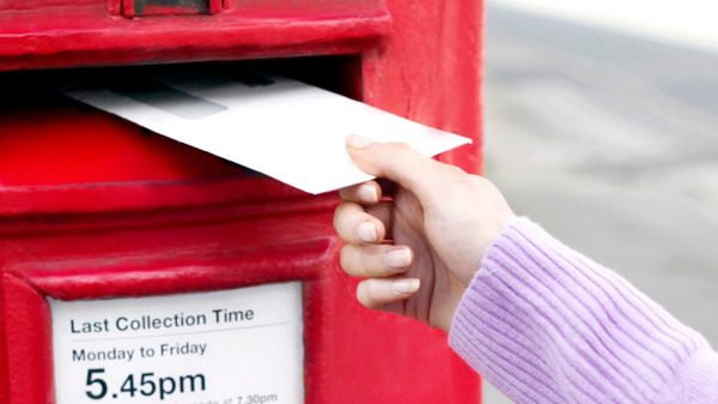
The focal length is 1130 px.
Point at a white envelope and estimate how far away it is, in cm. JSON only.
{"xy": [256, 120], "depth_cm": 56.6}
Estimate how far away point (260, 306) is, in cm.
57.5
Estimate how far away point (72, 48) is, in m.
0.53
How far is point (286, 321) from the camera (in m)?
0.58
